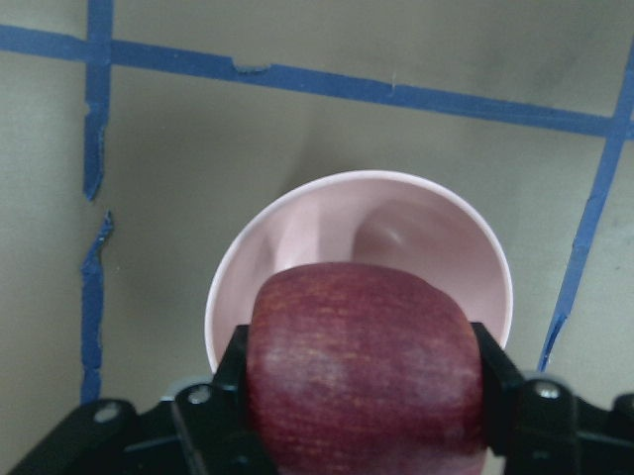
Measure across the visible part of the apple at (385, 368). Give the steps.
Physical size ≈ 6.4 cm
Opposite edges: (247, 368), (480, 368)
Size in pixels = 480 − 247 = 233 px
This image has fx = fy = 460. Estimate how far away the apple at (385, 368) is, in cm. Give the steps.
Distance = focal length × physical size / size in pixels = 460 × 6.4 / 233 = 12.6 cm
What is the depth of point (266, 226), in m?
0.195
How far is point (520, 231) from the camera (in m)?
0.237
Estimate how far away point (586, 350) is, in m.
0.263
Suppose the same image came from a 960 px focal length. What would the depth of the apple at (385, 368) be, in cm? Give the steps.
Distance = focal length × physical size / size in pixels = 960 × 6.4 / 233 = 26.4 cm
